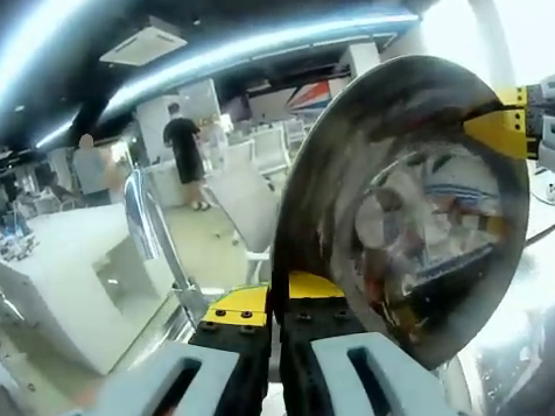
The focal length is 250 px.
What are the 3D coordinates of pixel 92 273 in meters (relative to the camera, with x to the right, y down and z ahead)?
(-1.017, 0.414, 1.070)

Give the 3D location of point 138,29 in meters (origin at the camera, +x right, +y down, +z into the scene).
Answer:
(-1.620, -2.027, 1.966)

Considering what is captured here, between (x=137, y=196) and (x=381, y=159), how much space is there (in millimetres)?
211

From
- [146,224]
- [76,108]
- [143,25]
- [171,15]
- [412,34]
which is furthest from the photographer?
[412,34]

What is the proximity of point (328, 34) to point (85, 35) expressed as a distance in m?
4.231

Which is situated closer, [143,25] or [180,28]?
[143,25]

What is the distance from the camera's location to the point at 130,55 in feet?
7.947

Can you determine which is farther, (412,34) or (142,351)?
(412,34)

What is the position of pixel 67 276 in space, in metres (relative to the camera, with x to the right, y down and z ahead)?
(-1.047, 0.405, 0.881)

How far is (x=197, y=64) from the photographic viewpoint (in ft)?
12.486

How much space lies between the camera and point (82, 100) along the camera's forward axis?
3.218 m

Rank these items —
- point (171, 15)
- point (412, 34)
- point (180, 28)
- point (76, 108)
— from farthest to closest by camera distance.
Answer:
point (412, 34), point (76, 108), point (180, 28), point (171, 15)

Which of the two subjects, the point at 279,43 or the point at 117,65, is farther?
the point at 279,43

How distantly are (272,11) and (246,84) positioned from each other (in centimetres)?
227.7

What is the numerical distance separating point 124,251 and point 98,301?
0.409 meters

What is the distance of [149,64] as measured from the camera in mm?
3187

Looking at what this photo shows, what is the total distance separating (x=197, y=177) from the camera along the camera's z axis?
349.3cm

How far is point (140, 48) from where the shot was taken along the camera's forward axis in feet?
7.765

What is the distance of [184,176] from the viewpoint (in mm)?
3476

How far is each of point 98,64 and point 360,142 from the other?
13.456ft

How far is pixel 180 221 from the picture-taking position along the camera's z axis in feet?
11.162

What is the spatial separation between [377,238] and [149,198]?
289 mm

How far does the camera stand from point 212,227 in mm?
2997
